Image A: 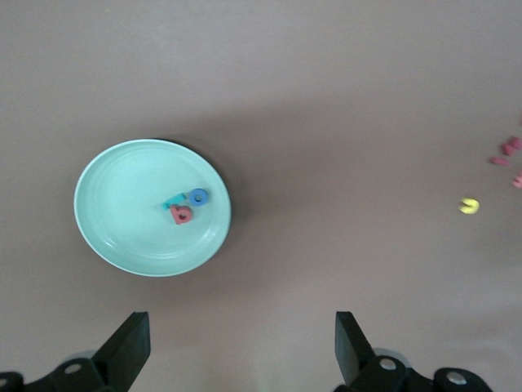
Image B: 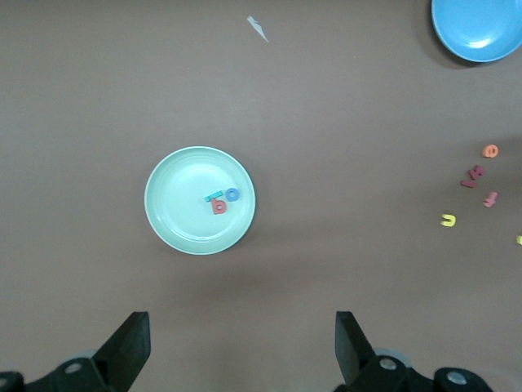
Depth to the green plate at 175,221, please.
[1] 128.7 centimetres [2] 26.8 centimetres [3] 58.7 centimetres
[3] 58.7 centimetres
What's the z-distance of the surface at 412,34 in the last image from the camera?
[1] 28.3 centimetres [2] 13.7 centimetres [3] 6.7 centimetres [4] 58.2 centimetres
[4] 58.2 centimetres
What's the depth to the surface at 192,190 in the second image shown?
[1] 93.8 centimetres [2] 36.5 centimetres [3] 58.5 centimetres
[3] 58.5 centimetres
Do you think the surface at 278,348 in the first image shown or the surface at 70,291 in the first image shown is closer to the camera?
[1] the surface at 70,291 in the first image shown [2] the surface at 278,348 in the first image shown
[1] the surface at 70,291 in the first image shown
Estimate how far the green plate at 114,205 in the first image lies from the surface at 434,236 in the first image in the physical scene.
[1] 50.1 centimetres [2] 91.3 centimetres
[1] 50.1 centimetres
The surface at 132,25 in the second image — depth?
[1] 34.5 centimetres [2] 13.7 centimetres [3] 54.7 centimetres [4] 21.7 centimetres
[3] 54.7 centimetres
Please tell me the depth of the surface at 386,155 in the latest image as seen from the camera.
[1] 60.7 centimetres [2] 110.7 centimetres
[1] 60.7 centimetres
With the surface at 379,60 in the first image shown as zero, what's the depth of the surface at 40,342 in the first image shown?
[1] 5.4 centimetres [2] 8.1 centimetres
[2] 8.1 centimetres
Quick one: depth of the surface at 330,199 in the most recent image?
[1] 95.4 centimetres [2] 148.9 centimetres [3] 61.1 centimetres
[3] 61.1 centimetres
